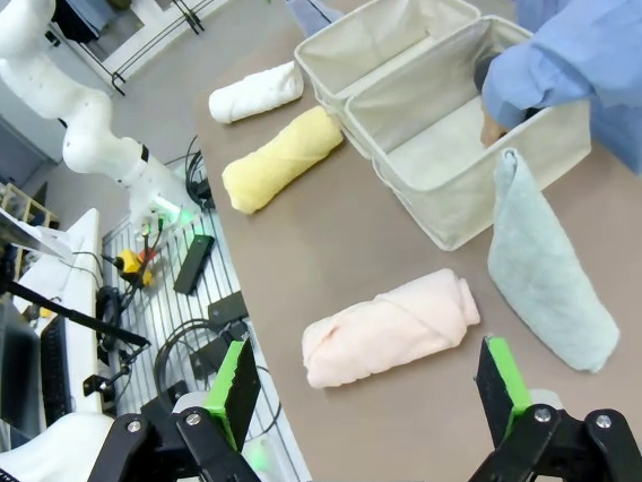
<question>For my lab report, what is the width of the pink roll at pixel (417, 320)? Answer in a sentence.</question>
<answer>From the image, the width of the pink roll at pixel (417, 320) is estimated at 83 mm.</answer>
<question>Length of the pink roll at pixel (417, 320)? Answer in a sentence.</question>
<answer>The longest measurement of the pink roll at pixel (417, 320) is around 211 mm.</answer>
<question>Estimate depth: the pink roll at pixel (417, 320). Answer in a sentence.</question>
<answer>The pink roll at pixel (417, 320) appears at a camera distance of 443 mm.</answer>
